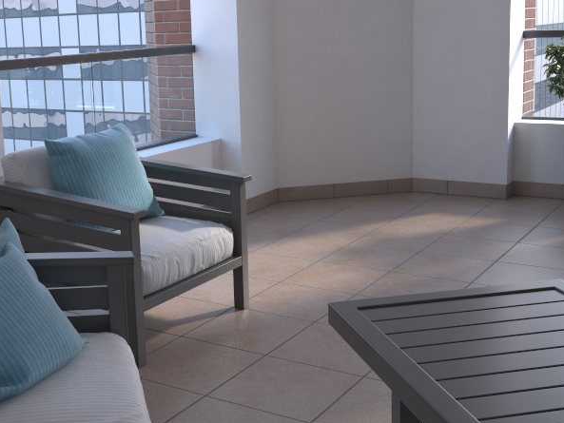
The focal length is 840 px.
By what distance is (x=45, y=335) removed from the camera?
2.03 metres

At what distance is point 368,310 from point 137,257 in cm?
105

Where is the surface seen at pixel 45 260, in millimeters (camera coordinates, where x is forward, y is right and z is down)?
(2335, -665, 140)

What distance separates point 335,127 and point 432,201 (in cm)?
82

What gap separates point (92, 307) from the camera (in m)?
2.44

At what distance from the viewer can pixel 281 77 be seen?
18.6ft

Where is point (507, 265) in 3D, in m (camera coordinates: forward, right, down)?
(4.31, 1.11, 0.27)

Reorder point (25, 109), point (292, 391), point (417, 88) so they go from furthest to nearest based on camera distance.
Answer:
1. point (417, 88)
2. point (25, 109)
3. point (292, 391)

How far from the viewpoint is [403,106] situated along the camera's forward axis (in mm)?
5939

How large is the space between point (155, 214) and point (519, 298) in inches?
68.9

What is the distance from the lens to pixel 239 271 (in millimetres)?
3689

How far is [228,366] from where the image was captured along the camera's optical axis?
10.3 ft

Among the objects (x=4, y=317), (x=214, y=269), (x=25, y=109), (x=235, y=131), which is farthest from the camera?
(x=235, y=131)

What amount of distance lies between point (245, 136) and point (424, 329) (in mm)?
3363

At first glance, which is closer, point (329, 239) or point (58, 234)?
point (58, 234)

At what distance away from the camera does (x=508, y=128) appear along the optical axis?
5679 mm

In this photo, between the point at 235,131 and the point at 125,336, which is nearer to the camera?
the point at 125,336

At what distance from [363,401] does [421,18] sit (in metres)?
3.60

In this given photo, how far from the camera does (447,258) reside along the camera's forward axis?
14.6 feet

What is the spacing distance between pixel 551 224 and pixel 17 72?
315 cm

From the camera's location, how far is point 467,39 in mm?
5671

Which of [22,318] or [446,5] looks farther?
[446,5]

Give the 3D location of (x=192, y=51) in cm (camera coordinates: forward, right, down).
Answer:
(536, -57, -103)
